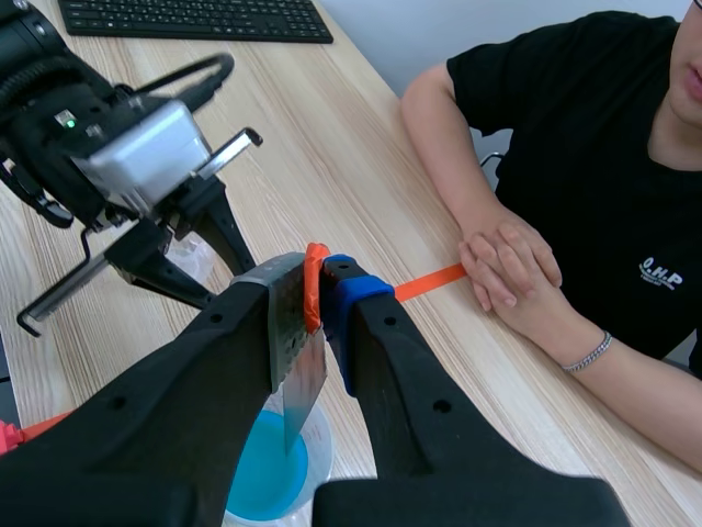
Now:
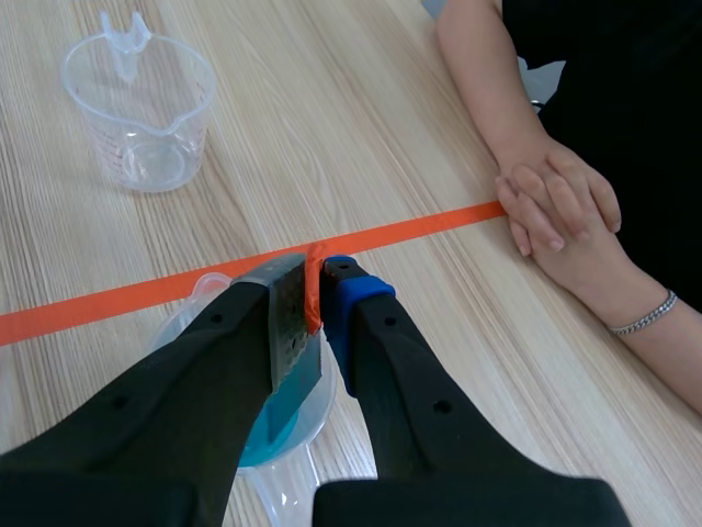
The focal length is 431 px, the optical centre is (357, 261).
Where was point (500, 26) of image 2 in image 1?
[455, 109]
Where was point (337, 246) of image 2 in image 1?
hidden
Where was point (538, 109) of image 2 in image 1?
[499, 160]
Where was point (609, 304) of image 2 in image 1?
[558, 347]
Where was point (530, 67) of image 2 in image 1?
[484, 135]
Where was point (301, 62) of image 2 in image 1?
[287, 156]
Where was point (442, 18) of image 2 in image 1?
[406, 100]
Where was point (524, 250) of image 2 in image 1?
[486, 306]
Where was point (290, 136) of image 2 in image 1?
[283, 227]
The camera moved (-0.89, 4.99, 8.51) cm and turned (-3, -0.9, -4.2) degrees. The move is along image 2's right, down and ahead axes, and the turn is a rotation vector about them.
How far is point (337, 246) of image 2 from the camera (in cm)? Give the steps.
Match in image 1: hidden, so can't triangulate
Estimated depth ≈ 37.2 cm
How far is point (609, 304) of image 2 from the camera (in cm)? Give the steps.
Match in image 1: (558, 347)
Lens distortion: small
Without the rotation = (558, 347) rotated by (3, 0.9, 4.2) degrees = (558, 339)
Parallax in x = 558 - 609 = -51 px
Pixels from centre = 558 - 357 = 201 px
Depth = (focal length × move right - pixels from centre × move ahead) / parallax = (431 × (-0.89) - 201 × 8.51) / (-51) = (-383.59 - 1710.51) / (-51) = -2094.1 / (-51) = 41.1 cm
